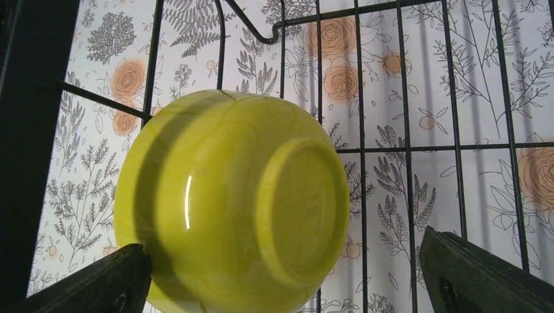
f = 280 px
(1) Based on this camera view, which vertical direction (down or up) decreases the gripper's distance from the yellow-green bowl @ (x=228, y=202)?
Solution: up
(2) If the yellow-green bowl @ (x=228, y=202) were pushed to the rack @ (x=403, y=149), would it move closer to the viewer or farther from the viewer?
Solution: farther
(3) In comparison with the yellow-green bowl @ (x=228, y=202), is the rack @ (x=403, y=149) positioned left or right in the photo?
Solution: right
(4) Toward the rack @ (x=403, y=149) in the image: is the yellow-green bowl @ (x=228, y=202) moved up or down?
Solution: up
